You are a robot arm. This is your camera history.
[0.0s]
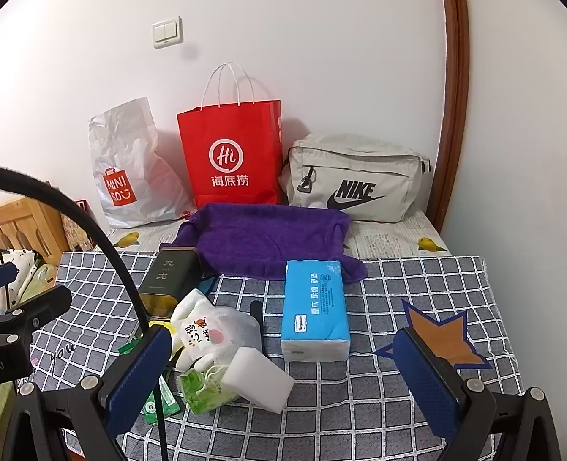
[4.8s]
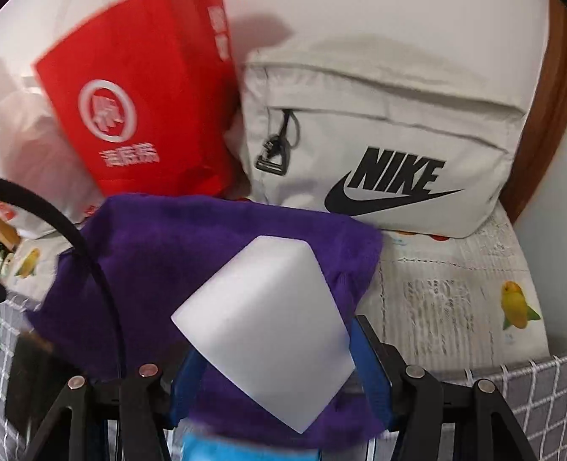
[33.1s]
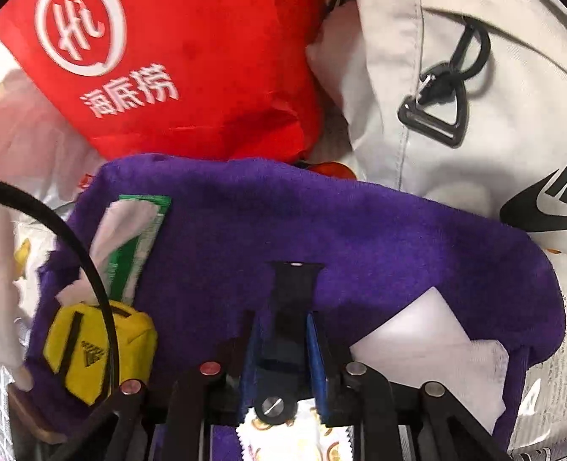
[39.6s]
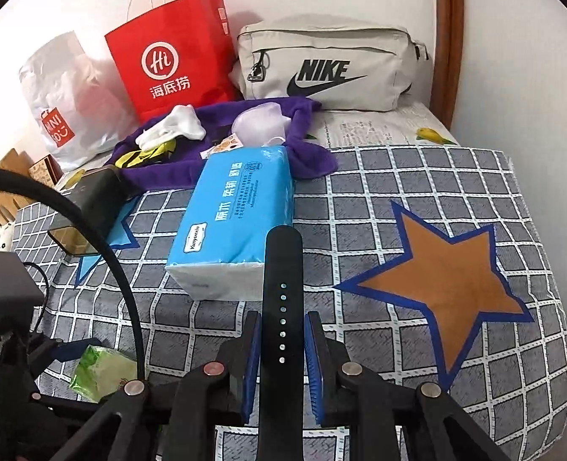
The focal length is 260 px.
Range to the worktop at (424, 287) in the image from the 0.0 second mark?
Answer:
It's about 42 centimeters away.
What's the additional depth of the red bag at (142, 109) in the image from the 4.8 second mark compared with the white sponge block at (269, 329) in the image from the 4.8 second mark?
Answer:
Looks like 13 centimeters.
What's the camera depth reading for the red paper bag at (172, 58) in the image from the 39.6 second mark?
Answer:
Roughly 39 centimeters from the viewpoint.
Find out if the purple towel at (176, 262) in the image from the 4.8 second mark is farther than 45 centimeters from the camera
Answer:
no
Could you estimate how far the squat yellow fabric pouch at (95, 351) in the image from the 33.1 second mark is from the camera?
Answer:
Approximately 13 centimeters.
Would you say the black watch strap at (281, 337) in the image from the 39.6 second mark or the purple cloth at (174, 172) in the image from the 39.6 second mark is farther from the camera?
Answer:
That would be the purple cloth.
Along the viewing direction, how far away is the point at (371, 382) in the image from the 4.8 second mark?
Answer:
Estimated at 8 centimeters.
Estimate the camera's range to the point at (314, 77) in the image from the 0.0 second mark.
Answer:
Approximately 61 centimeters.
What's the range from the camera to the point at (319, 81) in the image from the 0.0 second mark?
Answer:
The camera is 61 centimeters from the point at (319, 81) in the image from the 0.0 second mark.
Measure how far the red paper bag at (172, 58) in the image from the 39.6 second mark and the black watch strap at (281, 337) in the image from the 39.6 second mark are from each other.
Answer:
Roughly 52 centimeters in a straight line.
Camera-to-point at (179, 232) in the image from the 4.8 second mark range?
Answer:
That's 29 centimeters.
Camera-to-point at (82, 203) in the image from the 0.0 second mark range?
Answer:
The point at (82, 203) in the image from the 0.0 second mark sits about 80 centimeters away.
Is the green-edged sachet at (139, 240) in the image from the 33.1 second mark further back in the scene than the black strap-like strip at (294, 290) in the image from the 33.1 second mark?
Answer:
yes
